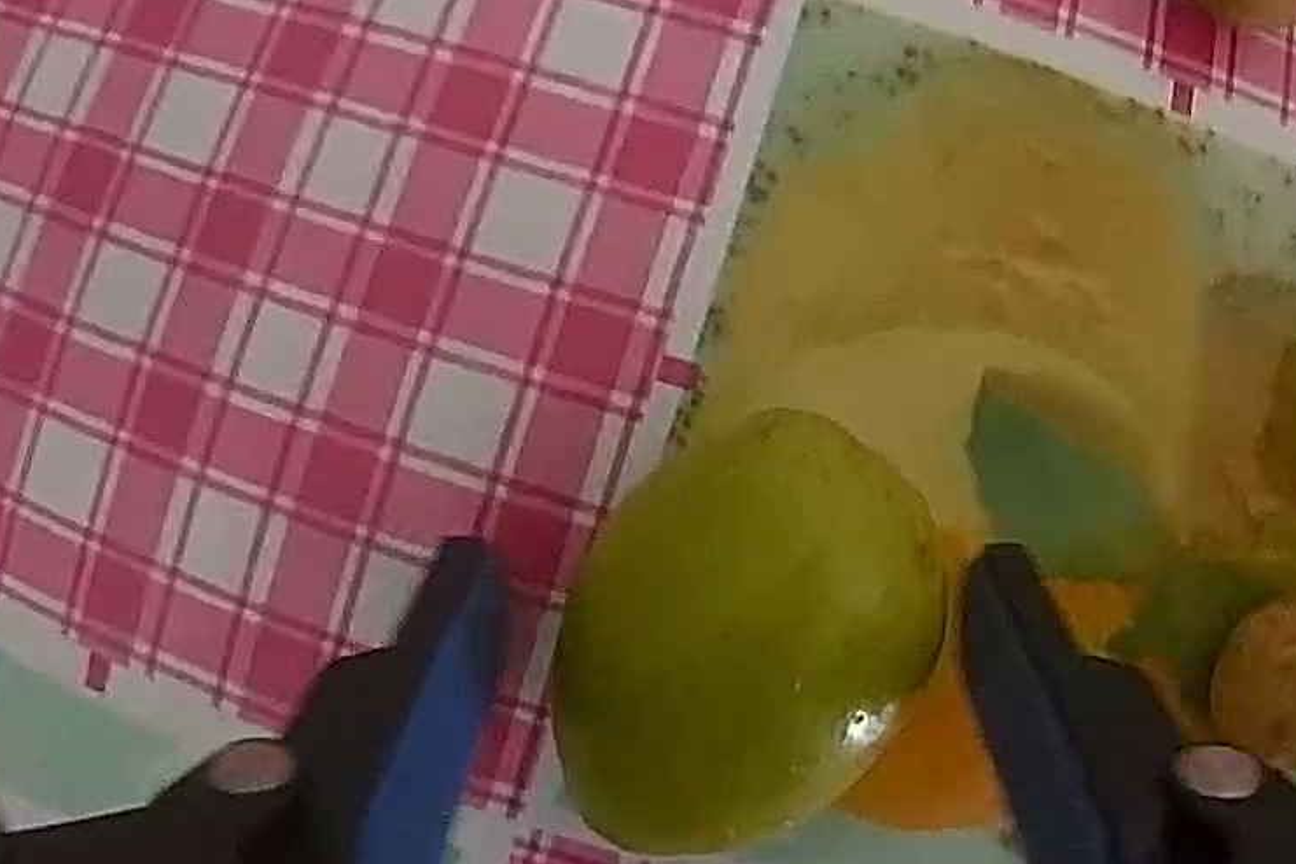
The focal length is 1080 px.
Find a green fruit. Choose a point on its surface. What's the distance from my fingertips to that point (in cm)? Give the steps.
Where the fingertips would meet: pixel (721, 557), depth ≈ 13.1 cm
Green fruit: pixel (758, 606), depth ≈ 9.7 cm
Forward = object depth - fingertip depth = 9.7 - 13.1 = -3.4 cm
Right of the fingertips ≈ 0.3 cm
Down from the fingertips ≈ -0.4 cm
Distance = √(forward² + right² + down²) = √((-3.4)² + 0.3² + (-0.4)²) = 3.4 cm
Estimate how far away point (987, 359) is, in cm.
13.8
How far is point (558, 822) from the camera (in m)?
0.123
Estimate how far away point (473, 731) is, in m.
0.097
